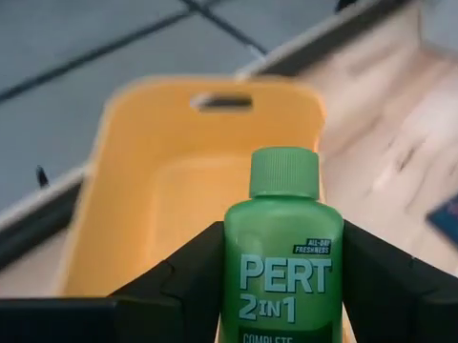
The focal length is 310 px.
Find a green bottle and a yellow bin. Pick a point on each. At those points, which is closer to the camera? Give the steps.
Green bottle: at (281, 309), depth ~ 8.1 cm
Yellow bin: at (167, 180), depth ~ 25.3 cm
Comparison: 8.1 < 25.3
Closer to the camera: green bottle
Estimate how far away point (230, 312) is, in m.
0.09
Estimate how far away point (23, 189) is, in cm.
123.2
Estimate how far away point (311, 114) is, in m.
0.22
